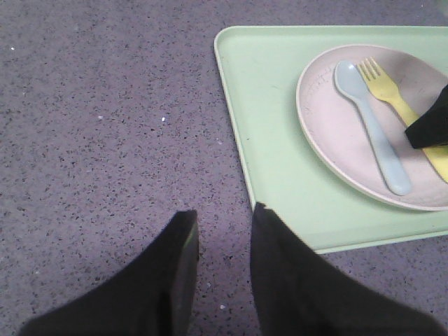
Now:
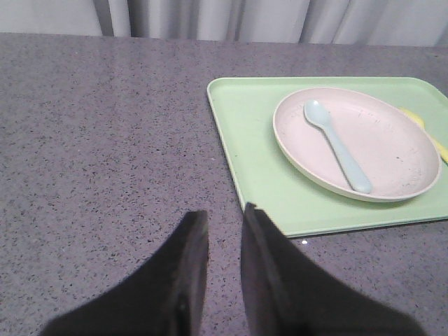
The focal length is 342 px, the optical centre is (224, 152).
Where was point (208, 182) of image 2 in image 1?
[213, 176]
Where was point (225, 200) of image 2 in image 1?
[234, 201]
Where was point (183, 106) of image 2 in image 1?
[184, 65]
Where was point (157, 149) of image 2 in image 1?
[152, 129]
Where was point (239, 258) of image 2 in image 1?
[248, 281]
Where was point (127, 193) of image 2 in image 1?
[114, 192]
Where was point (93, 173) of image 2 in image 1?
[72, 163]
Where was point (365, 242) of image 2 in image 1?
[397, 257]
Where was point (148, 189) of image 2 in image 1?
[139, 186]
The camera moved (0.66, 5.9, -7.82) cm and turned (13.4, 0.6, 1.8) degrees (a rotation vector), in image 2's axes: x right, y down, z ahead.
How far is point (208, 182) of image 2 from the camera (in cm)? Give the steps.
Same point in image 1: (213, 176)
Lens distortion: small
Without the rotation = (213, 176) rotated by (-13.4, -0.6, -1.8) degrees = (211, 260)
Shift in y = 260 - 182 = 78 px
Pixels from centre = 260 - 152 = 108 px
Depth = (focal length * move down - pixels from centre * move ahead) / shift = (342 * 5.9 - 108 * (-7.82)) / 78 = (2017.8 - (-844.56)) / 78 = 2862.36 / 78 = 36.7 cm
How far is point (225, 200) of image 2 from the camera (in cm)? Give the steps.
Same point in image 1: (234, 201)
Lens distortion: small
Without the rotation = (234, 201) rotated by (-13.4, -0.6, -1.8) degrees = (234, 287)
Shift in y = 287 - 200 = 87 px
Pixels from centre = 287 - 152 = 135 px
Depth = (focal length * move down - pixels from centre * move ahead) / shift = (342 * 5.9 - 135 * (-7.82)) / 87 = (2017.8 - (-1055.7)) / 87 = 3073.5 / 87 = 35.3 cm
